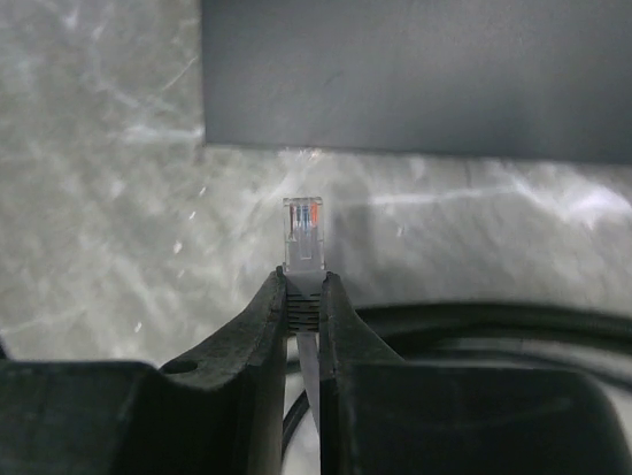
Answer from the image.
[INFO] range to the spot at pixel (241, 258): 0.175 m.
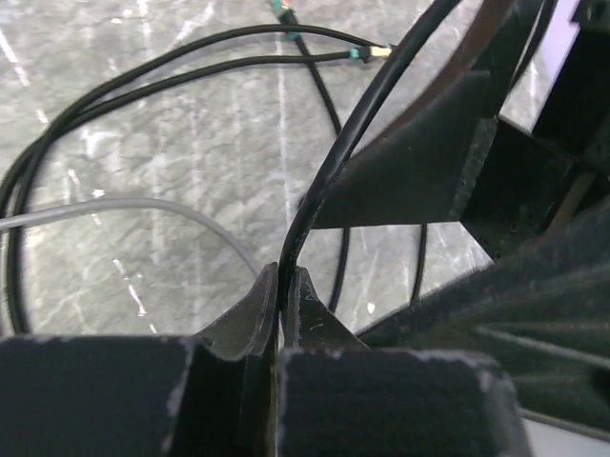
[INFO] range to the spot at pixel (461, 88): 0.137 m.
